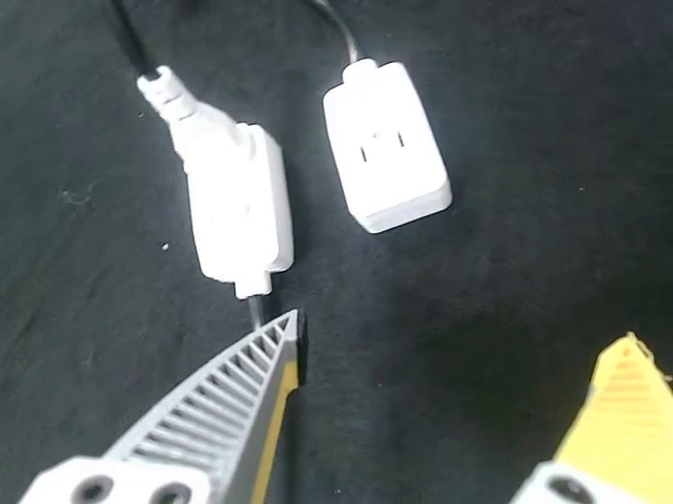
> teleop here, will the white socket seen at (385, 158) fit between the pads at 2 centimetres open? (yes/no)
no
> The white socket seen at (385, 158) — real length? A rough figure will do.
It comes to about 6 centimetres.
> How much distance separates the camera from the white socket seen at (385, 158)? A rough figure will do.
15 centimetres.
